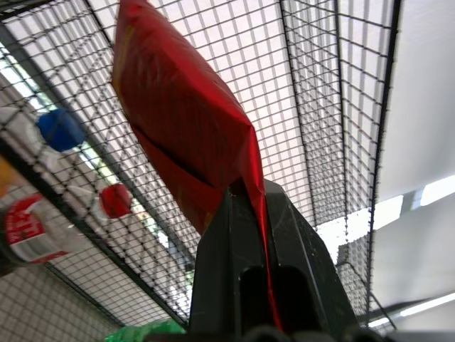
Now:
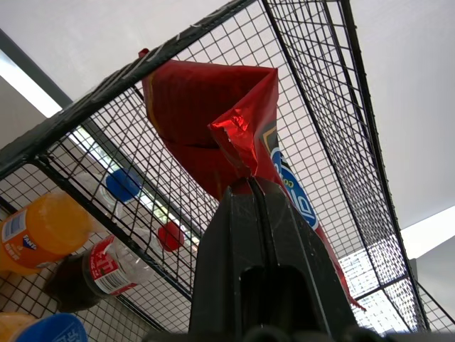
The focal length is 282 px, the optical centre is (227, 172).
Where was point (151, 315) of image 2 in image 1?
[81, 285]
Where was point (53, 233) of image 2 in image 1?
out of view
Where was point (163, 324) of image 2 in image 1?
[94, 295]
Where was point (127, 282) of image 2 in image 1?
[55, 250]
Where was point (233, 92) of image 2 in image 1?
moved
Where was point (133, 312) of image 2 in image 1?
[60, 281]
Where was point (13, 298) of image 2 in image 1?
out of view
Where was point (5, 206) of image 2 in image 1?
out of view
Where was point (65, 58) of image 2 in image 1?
out of view
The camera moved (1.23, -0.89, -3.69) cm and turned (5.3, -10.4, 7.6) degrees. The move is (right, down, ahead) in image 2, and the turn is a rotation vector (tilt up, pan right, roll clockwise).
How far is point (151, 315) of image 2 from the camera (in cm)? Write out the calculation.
Same point in image 1: (81, 285)
Lens distortion: small
Without the rotation = (81, 285) rotated by (-5.3, 10.4, -7.6) degrees = (153, 322)
Parallax in y = 322 - 315 = 7 px, too small to triangulate
Depth by eye: about 44.9 cm
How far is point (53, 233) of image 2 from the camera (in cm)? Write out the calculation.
Same point in image 1: out of view, so can't triangulate
Depth by eye: about 25.4 cm
